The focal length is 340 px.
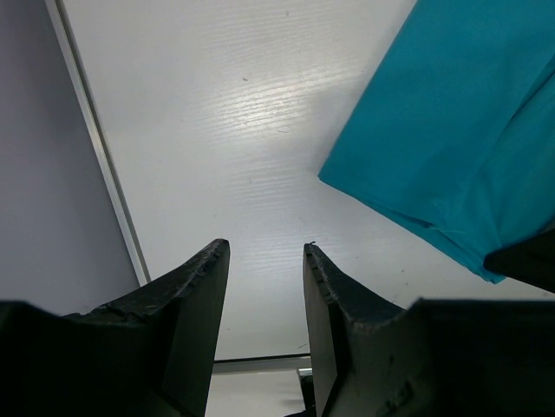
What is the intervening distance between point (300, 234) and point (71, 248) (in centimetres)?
22.6

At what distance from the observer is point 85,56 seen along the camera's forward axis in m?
0.318

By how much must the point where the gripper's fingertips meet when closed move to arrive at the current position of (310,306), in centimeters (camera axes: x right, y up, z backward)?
(1.7, -1.4, 3.8)

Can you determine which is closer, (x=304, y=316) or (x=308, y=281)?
(x=308, y=281)

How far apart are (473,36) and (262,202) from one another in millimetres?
228

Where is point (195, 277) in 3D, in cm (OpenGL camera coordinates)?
(-2.4, -1.9, -10.0)

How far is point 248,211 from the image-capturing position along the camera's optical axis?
344mm

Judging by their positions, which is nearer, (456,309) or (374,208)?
(456,309)

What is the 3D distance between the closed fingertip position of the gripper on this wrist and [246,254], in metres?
0.212

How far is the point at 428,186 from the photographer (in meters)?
0.309

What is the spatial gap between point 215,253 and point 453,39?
0.888ft

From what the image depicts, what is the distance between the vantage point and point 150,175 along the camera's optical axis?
0.346 m

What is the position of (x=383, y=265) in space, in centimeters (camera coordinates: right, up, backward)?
(10.7, -5.4, -34.3)

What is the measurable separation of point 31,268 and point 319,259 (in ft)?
0.934

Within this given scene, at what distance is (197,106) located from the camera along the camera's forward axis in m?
0.319

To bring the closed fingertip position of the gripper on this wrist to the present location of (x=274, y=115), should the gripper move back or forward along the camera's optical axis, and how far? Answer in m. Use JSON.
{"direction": "forward", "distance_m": 0.164}

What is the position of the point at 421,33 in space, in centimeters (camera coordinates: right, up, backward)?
(11.8, 14.6, -27.7)

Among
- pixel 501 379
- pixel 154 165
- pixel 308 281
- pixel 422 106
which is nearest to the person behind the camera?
pixel 501 379

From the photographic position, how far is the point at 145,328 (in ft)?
0.197

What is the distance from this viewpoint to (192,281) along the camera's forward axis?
96 mm

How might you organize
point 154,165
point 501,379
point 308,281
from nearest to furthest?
point 501,379, point 308,281, point 154,165

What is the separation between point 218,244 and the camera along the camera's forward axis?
0.457ft

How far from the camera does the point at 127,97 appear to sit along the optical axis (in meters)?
0.324

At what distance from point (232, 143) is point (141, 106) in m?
0.095

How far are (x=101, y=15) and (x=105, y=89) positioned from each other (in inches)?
2.49

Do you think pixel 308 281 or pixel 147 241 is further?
pixel 147 241

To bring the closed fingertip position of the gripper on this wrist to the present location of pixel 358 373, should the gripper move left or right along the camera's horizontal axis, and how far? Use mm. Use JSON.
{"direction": "right", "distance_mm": 20}
